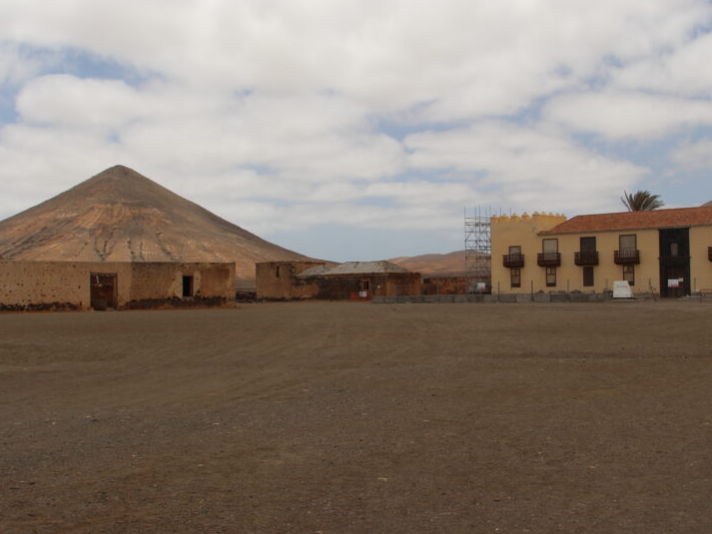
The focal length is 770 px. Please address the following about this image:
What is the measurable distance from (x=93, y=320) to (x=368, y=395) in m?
19.6

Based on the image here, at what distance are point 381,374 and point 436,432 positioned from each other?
13.6 feet

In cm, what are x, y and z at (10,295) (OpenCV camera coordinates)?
(-1508, 126, 3437)

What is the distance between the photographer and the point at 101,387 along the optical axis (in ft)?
34.4

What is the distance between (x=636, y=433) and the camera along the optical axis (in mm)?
6785

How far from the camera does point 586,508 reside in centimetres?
474

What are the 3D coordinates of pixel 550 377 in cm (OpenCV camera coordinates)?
(267, 152, 1047)

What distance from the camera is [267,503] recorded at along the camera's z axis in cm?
494

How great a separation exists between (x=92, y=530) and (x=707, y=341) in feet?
45.2

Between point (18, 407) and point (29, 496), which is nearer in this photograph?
point (29, 496)

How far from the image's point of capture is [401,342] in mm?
16247

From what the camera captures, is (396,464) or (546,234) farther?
(546,234)

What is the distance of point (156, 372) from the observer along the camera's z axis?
1206 cm

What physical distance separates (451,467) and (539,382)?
4.58 m

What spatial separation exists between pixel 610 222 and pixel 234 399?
45293mm

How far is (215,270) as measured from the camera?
40916mm

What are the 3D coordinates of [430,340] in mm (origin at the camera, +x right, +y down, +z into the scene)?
(1625, 1599, 16643)

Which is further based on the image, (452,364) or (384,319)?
(384,319)

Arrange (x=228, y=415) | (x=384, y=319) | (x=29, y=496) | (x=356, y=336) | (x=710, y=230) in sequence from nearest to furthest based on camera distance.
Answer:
(x=29, y=496) < (x=228, y=415) < (x=356, y=336) < (x=384, y=319) < (x=710, y=230)

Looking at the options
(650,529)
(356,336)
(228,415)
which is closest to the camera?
(650,529)

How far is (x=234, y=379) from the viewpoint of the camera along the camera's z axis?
35.9ft

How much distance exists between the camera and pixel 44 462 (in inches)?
240

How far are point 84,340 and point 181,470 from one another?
43.0 ft
